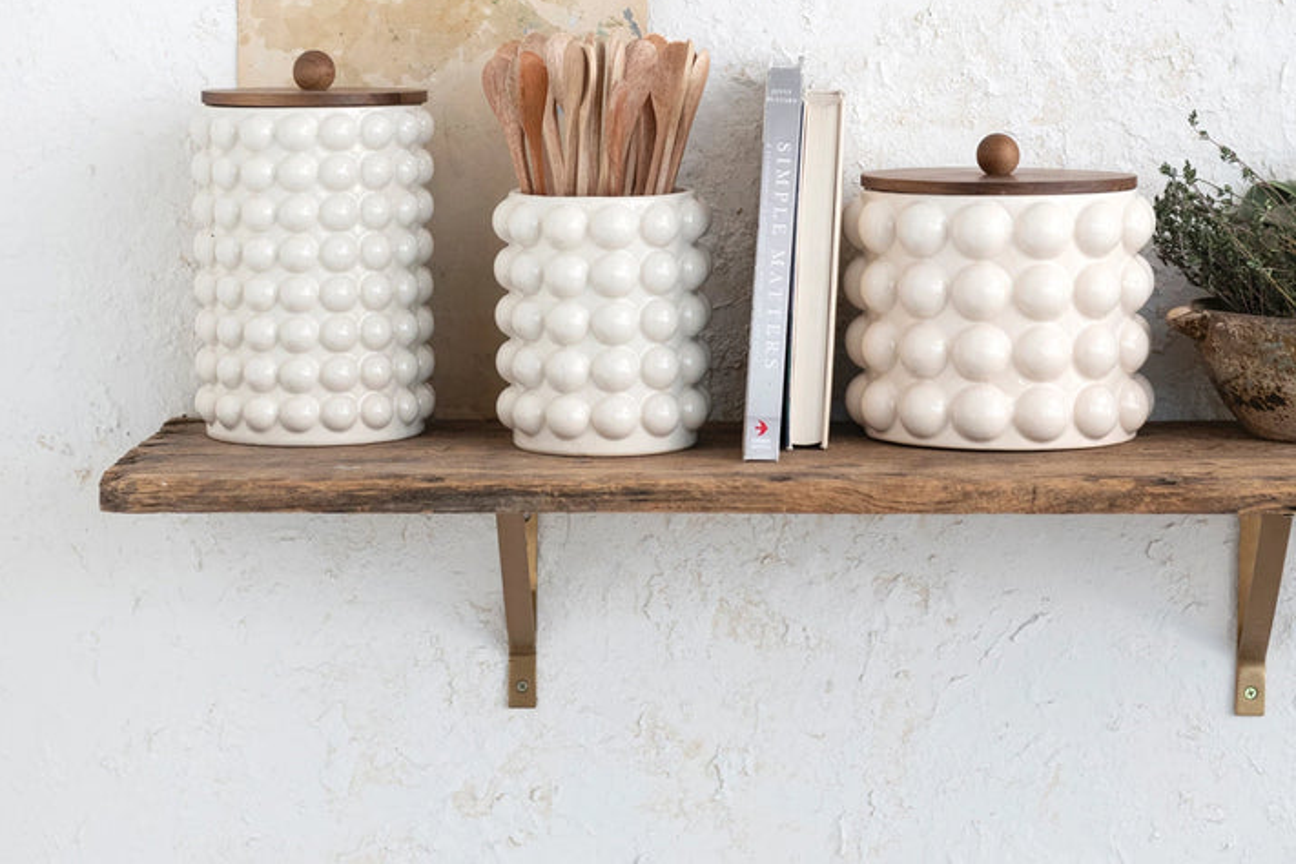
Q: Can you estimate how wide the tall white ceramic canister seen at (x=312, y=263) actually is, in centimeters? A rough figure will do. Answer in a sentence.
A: The tall white ceramic canister seen at (x=312, y=263) is approximately 14 centimeters in width.
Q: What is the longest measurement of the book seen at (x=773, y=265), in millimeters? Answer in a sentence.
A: The span of the book seen at (x=773, y=265) along its longest direction is 232 millimeters.
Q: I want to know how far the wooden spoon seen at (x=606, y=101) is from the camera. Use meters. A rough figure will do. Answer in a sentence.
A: The z-distance from the camera to the wooden spoon seen at (x=606, y=101) is 1.47 meters.
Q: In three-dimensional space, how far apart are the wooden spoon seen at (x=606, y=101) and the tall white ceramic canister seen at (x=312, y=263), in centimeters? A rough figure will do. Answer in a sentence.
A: The distance from the wooden spoon seen at (x=606, y=101) to the tall white ceramic canister seen at (x=312, y=263) is 20 centimeters.
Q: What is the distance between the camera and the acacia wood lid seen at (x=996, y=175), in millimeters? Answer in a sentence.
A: From where the picture was taken, the acacia wood lid seen at (x=996, y=175) is about 1481 millimeters away.
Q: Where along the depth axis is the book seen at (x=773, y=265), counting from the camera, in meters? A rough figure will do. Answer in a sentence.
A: Measured from the camera, the book seen at (x=773, y=265) is 1.45 meters away.
